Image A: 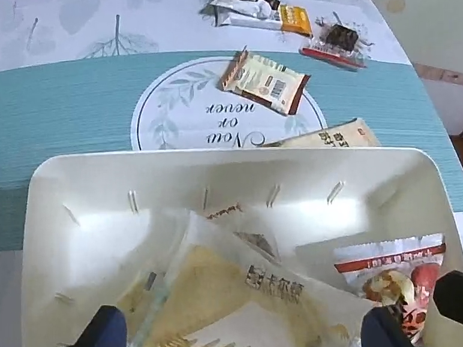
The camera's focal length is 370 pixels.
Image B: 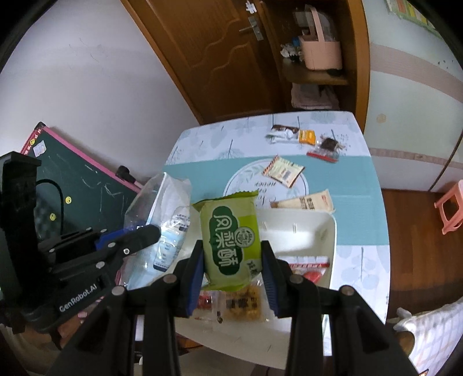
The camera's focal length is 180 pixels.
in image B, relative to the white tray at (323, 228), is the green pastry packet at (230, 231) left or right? Left
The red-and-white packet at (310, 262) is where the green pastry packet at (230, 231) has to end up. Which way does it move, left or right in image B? Right
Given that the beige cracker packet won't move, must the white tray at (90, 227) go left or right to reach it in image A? Right
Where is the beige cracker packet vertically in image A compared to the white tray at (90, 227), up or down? Up
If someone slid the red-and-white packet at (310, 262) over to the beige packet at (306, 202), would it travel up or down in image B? Up
